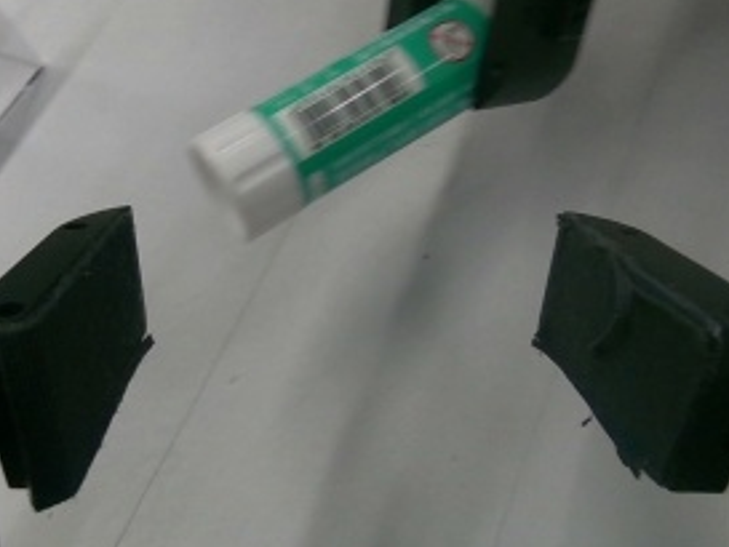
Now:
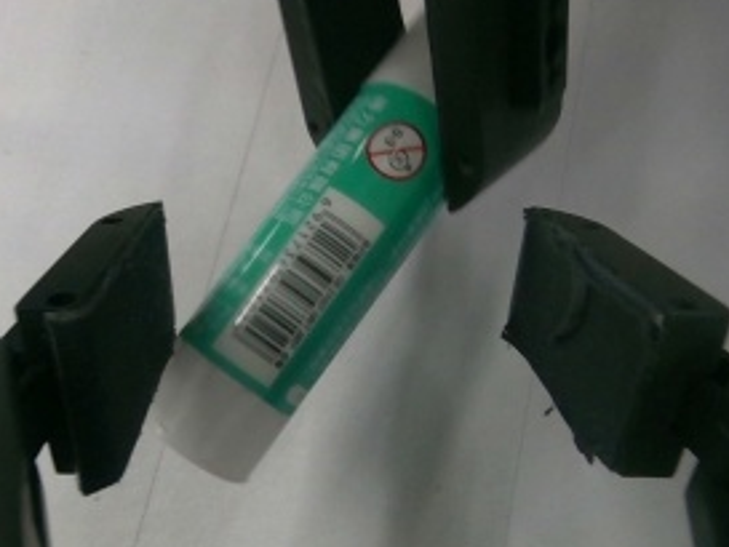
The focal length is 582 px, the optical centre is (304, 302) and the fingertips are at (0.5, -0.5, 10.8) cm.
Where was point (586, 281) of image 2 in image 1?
[632, 289]
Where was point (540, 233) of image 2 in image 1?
[576, 239]
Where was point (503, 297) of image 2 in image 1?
[533, 304]
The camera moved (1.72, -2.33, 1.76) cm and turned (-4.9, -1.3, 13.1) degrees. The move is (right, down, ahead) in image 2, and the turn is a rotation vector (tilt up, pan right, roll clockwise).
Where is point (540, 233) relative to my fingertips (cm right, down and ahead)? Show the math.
In image 1: (576, 239)
Lens distortion: small
Without the rotation = (576, 239) rotated by (4.9, 1.3, -13.1) degrees = (569, 124)
Shift in y = 124 − 233 = -109 px
Pixels from centre = 124 − 302 = -178 px
Depth = (focal length × move down − pixels from centre × move ahead) / shift = (582 × (-2.33) − (-178) × 1.76) / (-109) = (-1356.06 − (-313.28)) / (-109) = -1042.78 / (-109) = 9.6 cm
Right of the camera = (x − centre x) × depth / focal length = (540 − 304) × 9.6 / 582 = 3.9 cm
Down from the camera = (y − centre y) × depth / focal length = (233 − 302) × 9.6 / 582 = -1.1 cm
Offset = (right, down, depth) − fingertips = (3.9, -1.1, 9.6) − (0.5, -0.5, 10.8) = (3.4, -0.6, -1.2) cm
Between the fingers? maybe
